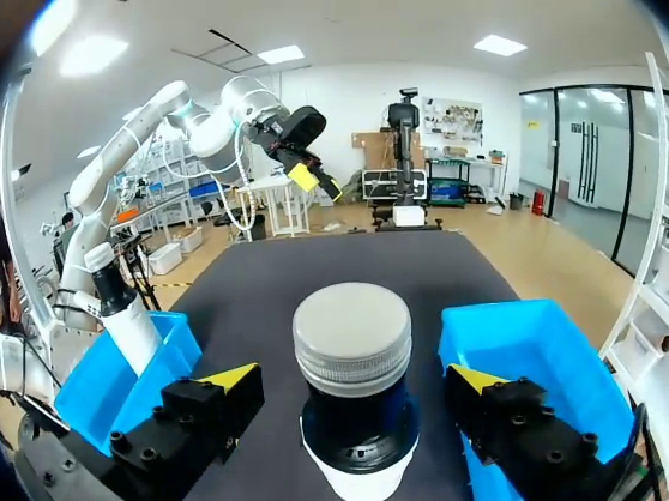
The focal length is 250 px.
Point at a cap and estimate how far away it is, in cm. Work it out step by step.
Pixel: (350, 326)
Edges: (294, 340), (410, 340)
Span in the image = 410 - 294 = 116 px
Physical span: about 3.4 cm
Distance = focal length * physical span / span in the image = 250 * 3.4 / 116 = 7.3 cm
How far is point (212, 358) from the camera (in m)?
0.31
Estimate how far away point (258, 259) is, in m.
0.58
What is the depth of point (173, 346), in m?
0.24
